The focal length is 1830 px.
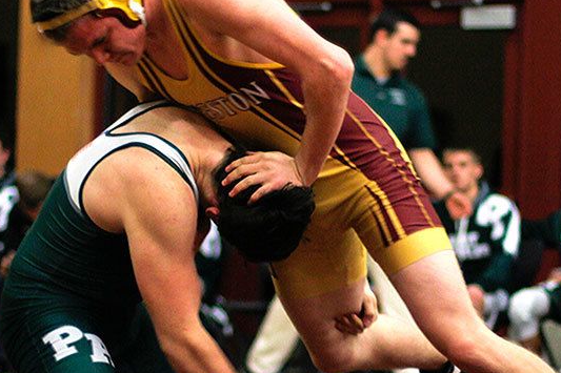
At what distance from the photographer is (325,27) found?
1151 cm

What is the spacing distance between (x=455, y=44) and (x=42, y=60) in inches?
113

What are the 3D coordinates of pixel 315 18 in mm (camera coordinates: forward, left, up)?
(11524, -218, 1054)

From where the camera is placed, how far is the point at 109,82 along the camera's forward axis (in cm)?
1215

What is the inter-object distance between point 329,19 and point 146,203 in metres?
7.69

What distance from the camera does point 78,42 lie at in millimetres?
3895

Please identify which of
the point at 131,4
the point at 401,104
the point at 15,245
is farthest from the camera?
the point at 15,245

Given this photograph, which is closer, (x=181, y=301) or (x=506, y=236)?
(x=181, y=301)

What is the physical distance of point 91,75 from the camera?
12.1 m

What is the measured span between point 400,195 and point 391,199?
0.08ft

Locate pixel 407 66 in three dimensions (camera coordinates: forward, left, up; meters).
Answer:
(11.17, -0.78, 0.73)

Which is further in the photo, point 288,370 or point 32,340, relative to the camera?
point 288,370

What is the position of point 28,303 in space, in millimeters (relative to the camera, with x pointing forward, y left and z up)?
(4360, 600, -279)

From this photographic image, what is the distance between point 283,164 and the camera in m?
3.89

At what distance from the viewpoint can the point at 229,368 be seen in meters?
3.79

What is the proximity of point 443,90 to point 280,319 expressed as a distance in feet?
7.09

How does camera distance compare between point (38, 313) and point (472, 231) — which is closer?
point (38, 313)

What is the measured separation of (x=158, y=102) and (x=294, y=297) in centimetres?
58

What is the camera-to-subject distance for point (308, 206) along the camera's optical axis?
153 inches

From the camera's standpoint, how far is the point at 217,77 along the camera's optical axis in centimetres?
405

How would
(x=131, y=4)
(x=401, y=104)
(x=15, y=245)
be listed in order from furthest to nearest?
(x=15, y=245)
(x=401, y=104)
(x=131, y=4)

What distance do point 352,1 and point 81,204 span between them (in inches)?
288

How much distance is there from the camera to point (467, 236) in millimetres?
9575
